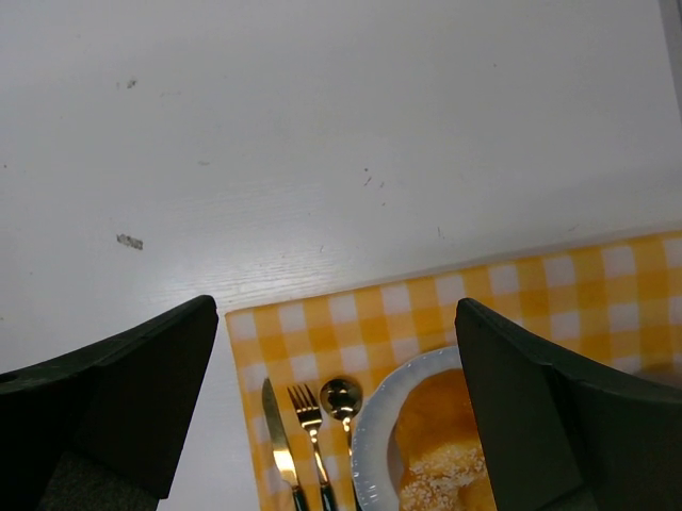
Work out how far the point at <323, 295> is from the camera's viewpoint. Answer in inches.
16.1 inches
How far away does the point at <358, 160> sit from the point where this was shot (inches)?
16.1 inches
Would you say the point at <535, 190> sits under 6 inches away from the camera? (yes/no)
No
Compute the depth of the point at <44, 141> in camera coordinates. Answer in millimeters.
447 millimeters
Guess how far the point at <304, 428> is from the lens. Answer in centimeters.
40.8 centimeters
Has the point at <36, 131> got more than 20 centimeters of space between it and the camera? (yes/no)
Yes
